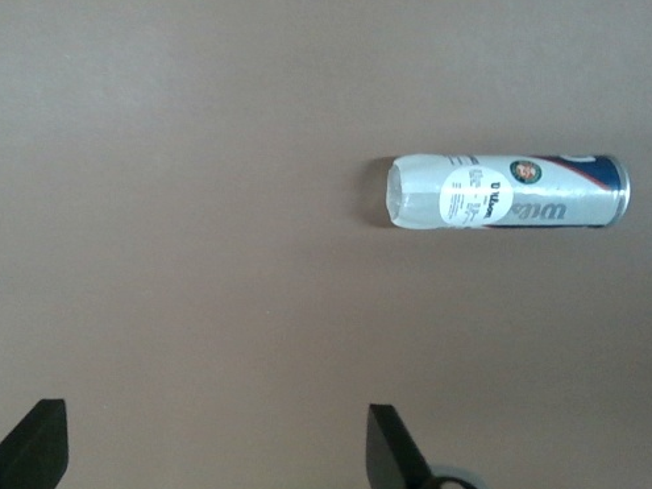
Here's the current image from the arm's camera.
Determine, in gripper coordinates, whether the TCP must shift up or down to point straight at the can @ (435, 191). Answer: up
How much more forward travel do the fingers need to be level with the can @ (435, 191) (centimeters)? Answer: roughly 32.7 cm
